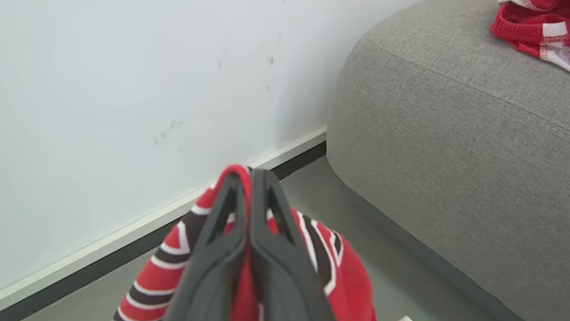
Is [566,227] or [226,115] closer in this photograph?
[566,227]

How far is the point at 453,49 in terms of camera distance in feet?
1.569

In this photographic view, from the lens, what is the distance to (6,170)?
0.441 meters

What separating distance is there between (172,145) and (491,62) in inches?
16.20

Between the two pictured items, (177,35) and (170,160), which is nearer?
(177,35)

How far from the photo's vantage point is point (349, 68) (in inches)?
21.88

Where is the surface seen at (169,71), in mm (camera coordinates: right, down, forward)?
(-151, -116, 522)

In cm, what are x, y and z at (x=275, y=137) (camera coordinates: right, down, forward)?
(-1.7, -4.0, 71.7)

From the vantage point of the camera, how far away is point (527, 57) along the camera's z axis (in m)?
0.447

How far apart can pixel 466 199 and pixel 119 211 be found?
45.6cm

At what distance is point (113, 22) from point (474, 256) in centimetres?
49.4

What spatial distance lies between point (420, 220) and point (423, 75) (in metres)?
0.178

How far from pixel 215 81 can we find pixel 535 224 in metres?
0.419

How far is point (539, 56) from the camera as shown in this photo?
43.9 centimetres

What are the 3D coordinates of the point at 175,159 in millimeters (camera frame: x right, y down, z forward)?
(-164, -1, 597)

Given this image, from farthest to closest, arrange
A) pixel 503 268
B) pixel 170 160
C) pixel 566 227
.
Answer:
pixel 170 160
pixel 503 268
pixel 566 227

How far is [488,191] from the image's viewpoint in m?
0.444

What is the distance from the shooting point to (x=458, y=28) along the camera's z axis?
503 mm

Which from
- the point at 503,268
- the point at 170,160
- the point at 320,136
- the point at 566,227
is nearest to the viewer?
the point at 566,227

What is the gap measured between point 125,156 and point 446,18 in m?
0.451

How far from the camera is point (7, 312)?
523 millimetres

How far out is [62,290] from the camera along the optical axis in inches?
22.19

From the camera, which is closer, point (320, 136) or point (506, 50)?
point (506, 50)
